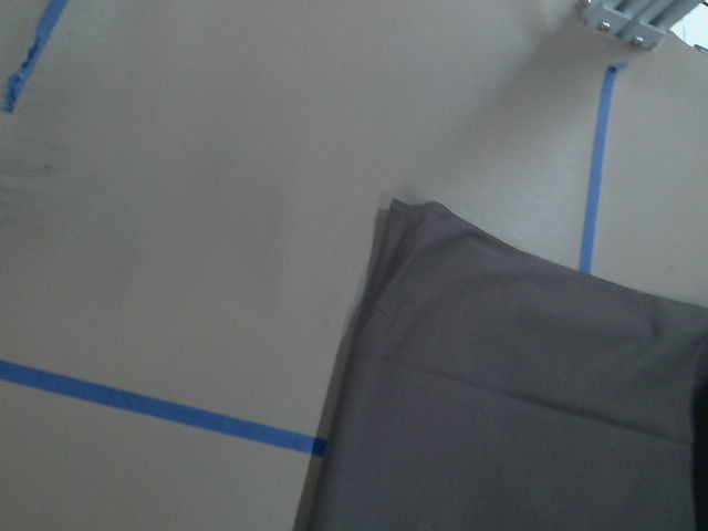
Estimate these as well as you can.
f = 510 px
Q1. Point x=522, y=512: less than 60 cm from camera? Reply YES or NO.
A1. YES

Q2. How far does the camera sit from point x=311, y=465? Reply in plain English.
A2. Around 30.1 cm.

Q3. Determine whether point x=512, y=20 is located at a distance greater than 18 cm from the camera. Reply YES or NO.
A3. YES

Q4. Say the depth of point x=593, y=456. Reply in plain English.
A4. Roughly 34.1 cm from the viewpoint.

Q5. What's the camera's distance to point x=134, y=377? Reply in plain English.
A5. Maybe 29.1 cm.

